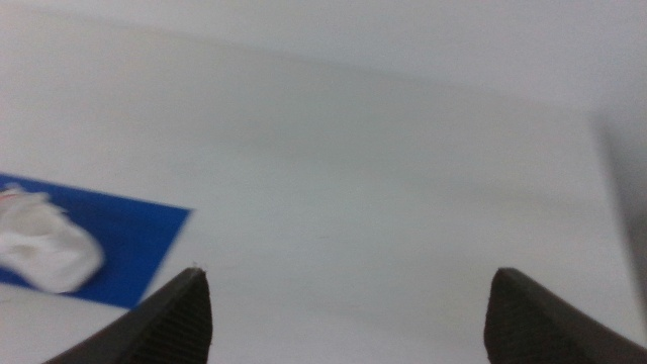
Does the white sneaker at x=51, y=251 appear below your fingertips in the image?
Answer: no
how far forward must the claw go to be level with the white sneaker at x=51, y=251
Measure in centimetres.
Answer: approx. 18.5 cm
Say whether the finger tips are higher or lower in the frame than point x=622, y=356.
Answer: higher
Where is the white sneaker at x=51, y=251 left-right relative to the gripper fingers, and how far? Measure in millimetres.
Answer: 198 mm to the left
